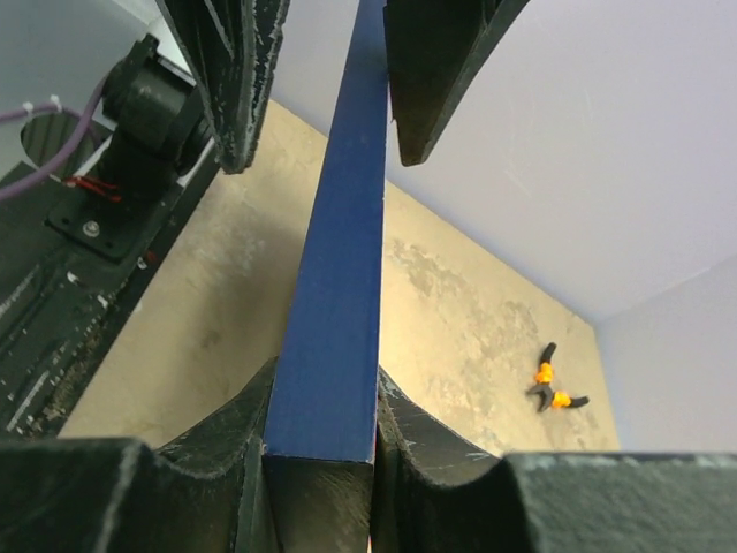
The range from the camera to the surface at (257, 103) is 5.8 in.
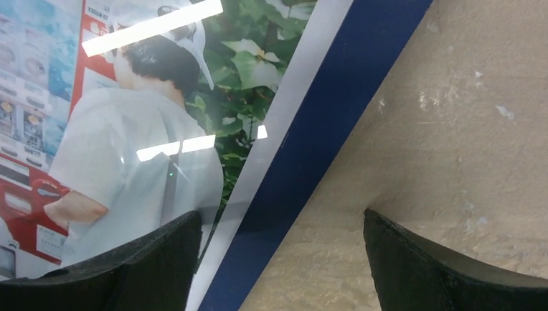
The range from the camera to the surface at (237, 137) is 5.5 in.
